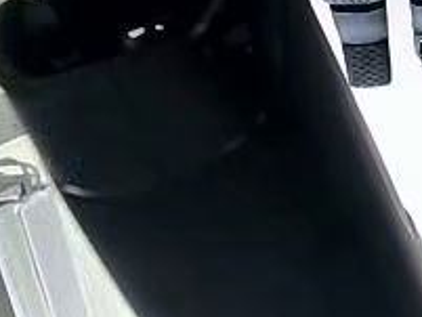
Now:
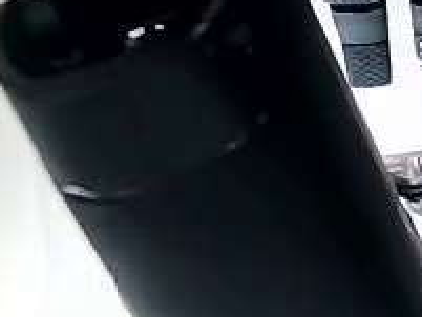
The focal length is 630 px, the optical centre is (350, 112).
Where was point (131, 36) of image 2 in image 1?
on the gripper
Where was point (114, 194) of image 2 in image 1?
on the gripper
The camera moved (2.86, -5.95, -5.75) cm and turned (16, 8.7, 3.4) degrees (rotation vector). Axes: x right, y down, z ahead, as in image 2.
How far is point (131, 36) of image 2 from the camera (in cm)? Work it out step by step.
Match in image 1: it moves with the camera, so can't triangulate
Depth by eye ≈ 5.3 cm
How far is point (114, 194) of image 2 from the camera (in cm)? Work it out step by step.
Match in image 1: it moves with the camera, so can't triangulate
Depth by eye ≈ 5.6 cm
